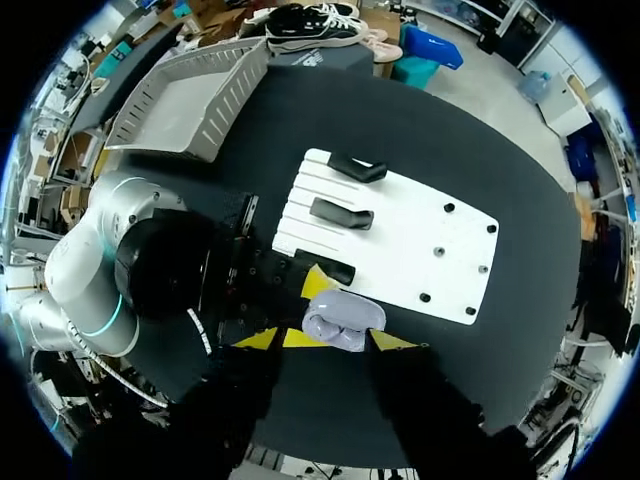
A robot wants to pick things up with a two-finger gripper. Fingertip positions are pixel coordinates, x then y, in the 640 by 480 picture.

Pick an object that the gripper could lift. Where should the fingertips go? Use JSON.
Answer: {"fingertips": [[335, 234], [346, 200]]}

